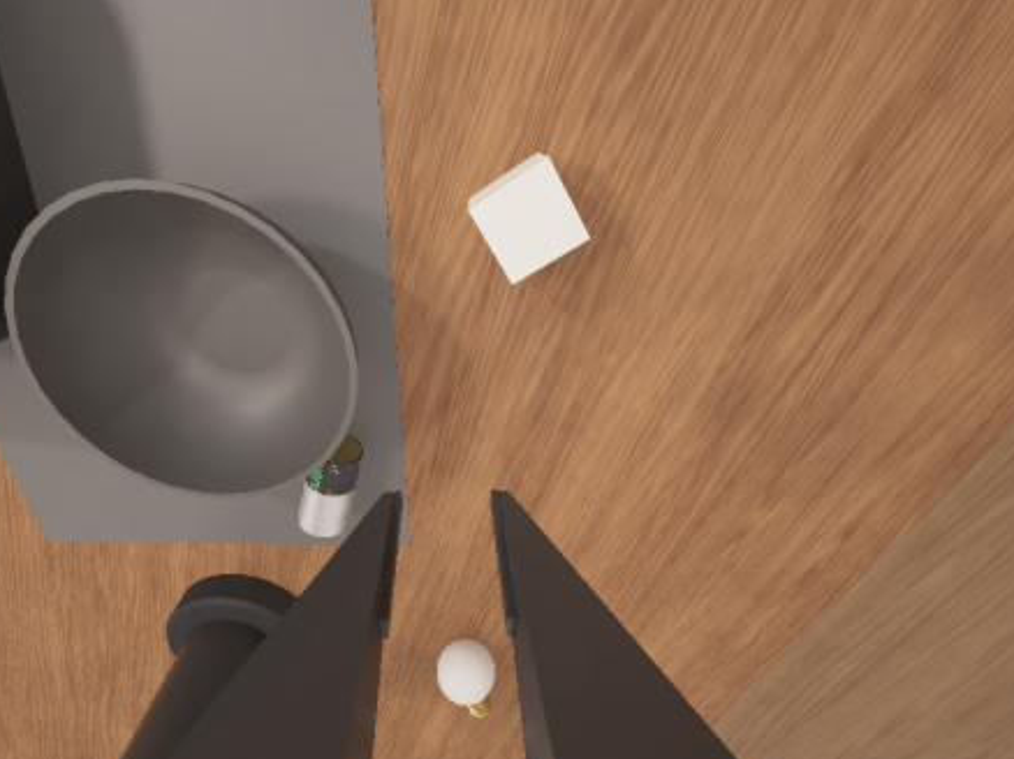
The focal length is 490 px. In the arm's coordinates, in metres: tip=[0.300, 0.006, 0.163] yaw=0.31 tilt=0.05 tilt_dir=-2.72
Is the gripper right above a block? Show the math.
Block: at (526, 218)
Where the gripper would land: (458, 307)
Offset right in the picture: about 0.025 m
Offset up in the picture: about 0.045 m
Picture right, in the arm's axes = (cos(yaw), sin(yaw)) = (cos(0.31), sin(0.31)) = (0.952, 0.305)
Picture up, in the arm's axes = (-sin(yaw), cos(yaw)) = (-0.305, 0.952)
Move = offset right * picture right + offset up * picture up = 0.025 * (0.952, 0.305) + 0.045 * (-0.305, 0.952) = (0.010, 0.050) m
Target = tip + move = (0.300, 0.006) + (0.010, 0.050) = (0.310, 0.056) m
Length of the move = sqrt(0.010^2 + 0.050^2) = 0.051 m
Lined up (within 0.02 m)? 0.051 >= 0.02, so no
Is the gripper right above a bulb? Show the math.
Bulb: at (466, 674)
Where the gripper would land: (458, 307)
Offset right in the picture: about 0.007 m
Offset up in the picture: about -0.225 m
Picture right, in the arm's axes = (cos(yaw), sin(yaw)) = (cos(0.31), sin(0.31)) = (0.952, 0.305)
Picture up, in the arm's axes = (-sin(yaw), cos(yaw)) = (-0.305, 0.952)
Move = offset right * picture right + offset up * picture up = 0.007 * (0.952, 0.305) + (-0.225) * (-0.305, 0.952) = (0.075, -0.212) m
Target = tip + move = (0.300, 0.006) + (0.075, -0.212) = (0.375, -0.206) m
Length of the move = sqrt(0.075^2 + (-0.212)^2) = 0.225 m
Lined up (within 0.02 m)? 0.225 >= 0.02, so no
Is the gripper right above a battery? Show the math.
Battery: at (332, 491)
Where the gripper would land: (458, 307)
Offset right in the picture: about -0.063 m
Offset up in the picture: about -0.087 m
Picture right, in the arm's axes = (cos(yaw), sin(yaw)) = (cos(0.31), sin(0.31)) = (0.952, 0.305)
Picture up, in the arm's axes = (-sin(yaw), cos(yaw)) = (-0.305, 0.952)
Move = offset right * picture right + offset up * picture up = -0.063 * (0.952, 0.305) + (-0.087) * (-0.305, 0.952) = (-0.033, -0.102) m
Target = tip + move = (0.300, 0.006) + (-0.033, -0.102) = (0.267, -0.096) m
Length of the move = sqrt((-0.033)^2 + (-0.102)^2) = 0.107 m
Lined up (within 0.02 m)? 0.107 >= 0.02, so no
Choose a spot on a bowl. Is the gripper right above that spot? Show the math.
Bowl: at (184, 339)
Where the gripper would land: (458, 307)
Offset right in the picture: about -0.130 m
Offset up in the picture: about -0.015 m
Picture right, in the arm's axes = (cos(yaw), sin(yaw)) = (cos(0.31), sin(0.31)) = (0.952, 0.305)
Picture up, in the arm's axes = (-sin(yaw), cos(yaw)) = (-0.305, 0.952)
Move = offset right * picture right + offset up * picture up = -0.130 * (0.952, 0.305) + (-0.015) * (-0.305, 0.952) = (-0.119, -0.054) m
Target = tip + move = (0.300, 0.006) + (-0.119, -0.054) = (0.181, -0.048) m
Length of the move = sqrt((-0.119)^2 + (-0.054)^2) = 0.131 m
Lined up (within 0.02 m)? 0.131 >= 0.02, so no
